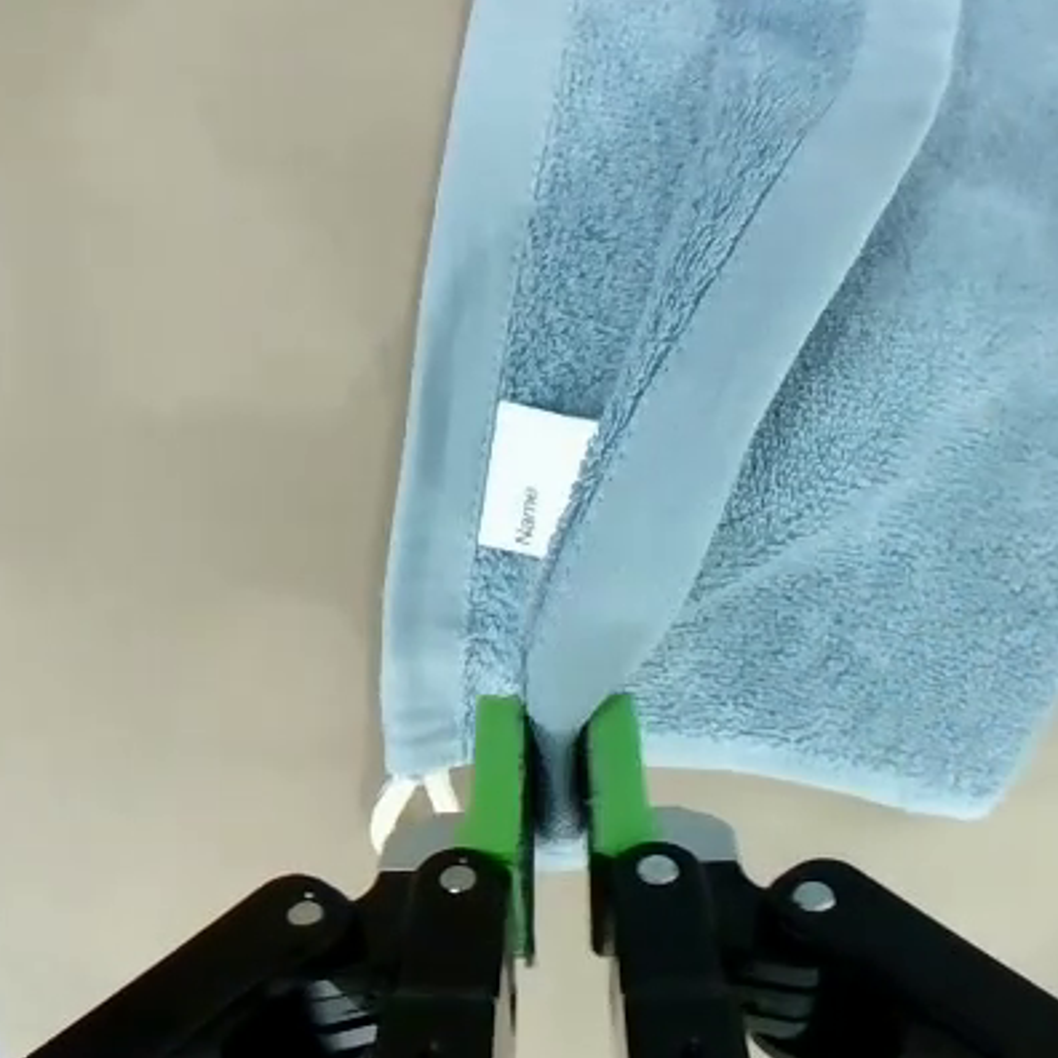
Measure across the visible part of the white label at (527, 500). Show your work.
Actual span ≈ 3.0 cm
Edges: (516, 551), (547, 413)
Span in the image = √((547 − 516)² + (551 − 413)²) = 141 px
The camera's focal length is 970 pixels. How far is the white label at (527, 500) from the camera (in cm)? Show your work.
Depth = focal length × actual span ÷ span in the image = 970 × 3.0 ÷ 141 = 20.6 cm
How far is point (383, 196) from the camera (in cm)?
18.2
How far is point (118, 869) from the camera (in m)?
0.23
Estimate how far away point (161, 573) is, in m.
0.20
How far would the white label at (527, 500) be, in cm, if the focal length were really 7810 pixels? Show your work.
Depth = focal length × actual span ÷ span in the image = 7810 × 3.0 ÷ 141 = 166.2 cm
